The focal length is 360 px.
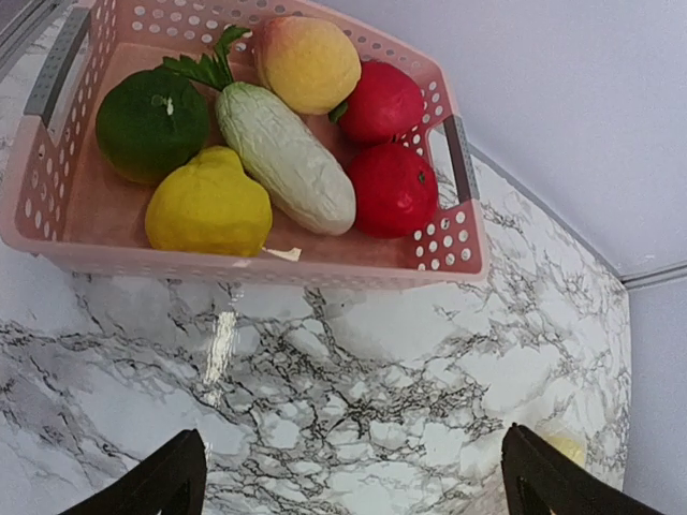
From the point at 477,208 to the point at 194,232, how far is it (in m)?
0.20

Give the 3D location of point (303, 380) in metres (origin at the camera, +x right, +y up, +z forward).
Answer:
(-0.033, -0.082, 0.247)

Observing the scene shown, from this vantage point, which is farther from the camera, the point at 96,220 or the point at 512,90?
the point at 512,90

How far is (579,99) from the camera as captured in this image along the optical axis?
34.0 cm

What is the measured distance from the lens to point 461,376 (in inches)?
13.00

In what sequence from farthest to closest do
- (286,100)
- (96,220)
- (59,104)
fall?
(286,100)
(96,220)
(59,104)

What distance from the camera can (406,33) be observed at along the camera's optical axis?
1.055 feet

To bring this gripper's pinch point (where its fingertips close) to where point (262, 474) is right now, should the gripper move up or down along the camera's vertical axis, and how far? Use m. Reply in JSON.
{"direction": "down", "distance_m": 0.089}

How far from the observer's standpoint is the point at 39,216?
13.4 centimetres

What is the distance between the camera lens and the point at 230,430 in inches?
8.31

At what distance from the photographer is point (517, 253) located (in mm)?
435

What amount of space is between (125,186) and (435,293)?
27.6cm

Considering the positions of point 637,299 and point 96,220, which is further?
point 637,299

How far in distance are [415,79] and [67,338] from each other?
0.35 meters

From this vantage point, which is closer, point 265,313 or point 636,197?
point 265,313

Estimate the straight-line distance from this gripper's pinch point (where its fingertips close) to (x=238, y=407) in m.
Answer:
0.15

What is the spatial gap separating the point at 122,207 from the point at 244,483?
19.8cm

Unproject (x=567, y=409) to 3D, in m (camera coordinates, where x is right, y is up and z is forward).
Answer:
(0.317, -0.210, 0.436)

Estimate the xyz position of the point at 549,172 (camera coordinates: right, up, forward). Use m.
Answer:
(0.297, 0.138, 0.473)

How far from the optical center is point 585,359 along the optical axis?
497 mm

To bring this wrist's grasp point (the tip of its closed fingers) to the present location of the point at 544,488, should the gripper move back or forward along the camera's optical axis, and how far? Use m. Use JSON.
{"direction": "back", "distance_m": 0.027}

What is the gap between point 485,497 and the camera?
315 mm

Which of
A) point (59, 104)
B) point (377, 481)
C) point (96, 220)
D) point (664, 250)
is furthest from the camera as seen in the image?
point (664, 250)

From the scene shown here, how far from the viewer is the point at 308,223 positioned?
23.9 cm

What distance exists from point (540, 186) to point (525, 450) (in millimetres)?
526

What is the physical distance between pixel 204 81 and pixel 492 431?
416mm

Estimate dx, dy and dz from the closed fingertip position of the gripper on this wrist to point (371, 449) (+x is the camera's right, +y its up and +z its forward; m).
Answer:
(0.016, -0.092, 0.169)
